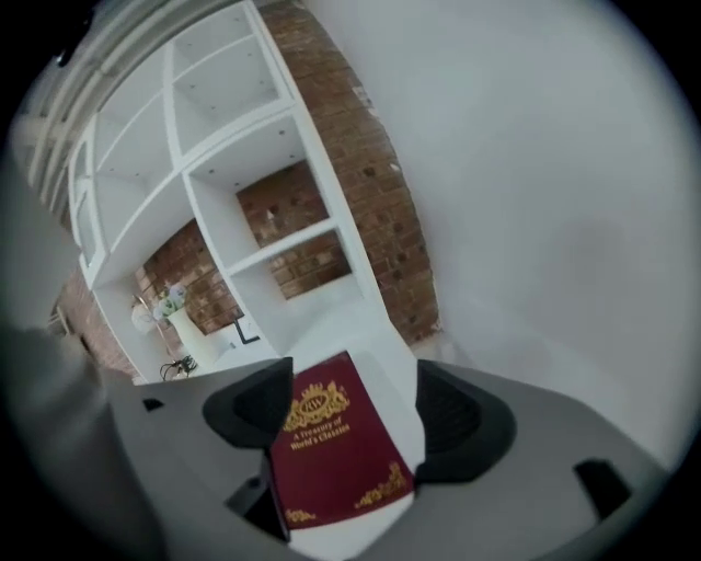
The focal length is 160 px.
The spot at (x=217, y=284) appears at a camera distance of 23.2 in.
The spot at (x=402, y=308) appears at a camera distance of 29.3 in.
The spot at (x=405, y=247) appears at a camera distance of 26.4 in.
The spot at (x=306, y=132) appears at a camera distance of 9.9 in.
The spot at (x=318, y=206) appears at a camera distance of 22.6 in.
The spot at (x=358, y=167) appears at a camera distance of 21.9 in.
